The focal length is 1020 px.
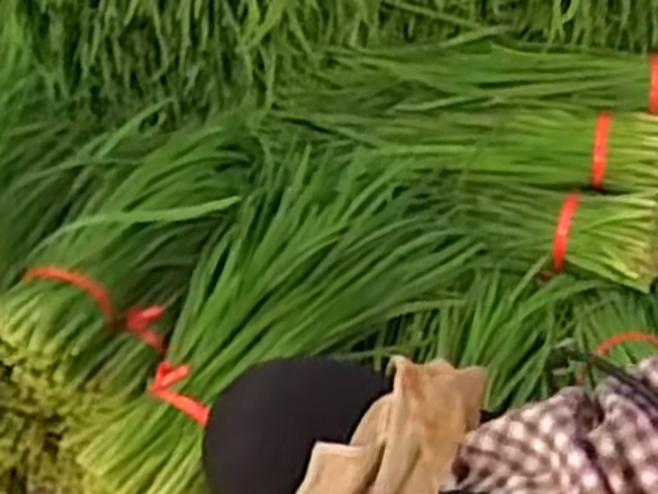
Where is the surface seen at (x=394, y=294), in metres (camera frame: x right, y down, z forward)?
(0.062, 0.045, 0.961)

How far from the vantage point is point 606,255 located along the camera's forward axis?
1.002 metres

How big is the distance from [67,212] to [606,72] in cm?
61.9

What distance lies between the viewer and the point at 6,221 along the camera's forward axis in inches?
37.61

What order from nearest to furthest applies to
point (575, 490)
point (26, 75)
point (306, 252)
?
1. point (575, 490)
2. point (306, 252)
3. point (26, 75)

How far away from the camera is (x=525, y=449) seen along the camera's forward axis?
41.4cm

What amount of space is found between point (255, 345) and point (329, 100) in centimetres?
45.8

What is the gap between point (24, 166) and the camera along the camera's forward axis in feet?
3.304

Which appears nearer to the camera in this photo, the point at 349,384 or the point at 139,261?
the point at 349,384

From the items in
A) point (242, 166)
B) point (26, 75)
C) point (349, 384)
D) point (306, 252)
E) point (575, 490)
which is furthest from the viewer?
point (26, 75)

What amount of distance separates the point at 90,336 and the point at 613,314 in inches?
18.81

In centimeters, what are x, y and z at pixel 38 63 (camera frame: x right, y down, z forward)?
(-34.7, -22.0, 127.5)

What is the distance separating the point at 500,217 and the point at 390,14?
0.299 meters

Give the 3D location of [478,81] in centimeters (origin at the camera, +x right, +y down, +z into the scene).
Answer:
(17.0, -18.8, 115.4)

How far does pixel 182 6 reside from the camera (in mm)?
1199

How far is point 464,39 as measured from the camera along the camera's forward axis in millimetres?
1194

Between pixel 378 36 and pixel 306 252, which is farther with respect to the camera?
pixel 378 36

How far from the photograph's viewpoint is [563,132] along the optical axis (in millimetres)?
1140

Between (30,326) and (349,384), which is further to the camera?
(30,326)

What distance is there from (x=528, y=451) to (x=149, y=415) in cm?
48.1

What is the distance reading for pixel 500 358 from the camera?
0.934 metres

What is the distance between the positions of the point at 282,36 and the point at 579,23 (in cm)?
34.2

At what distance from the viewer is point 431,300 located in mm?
974
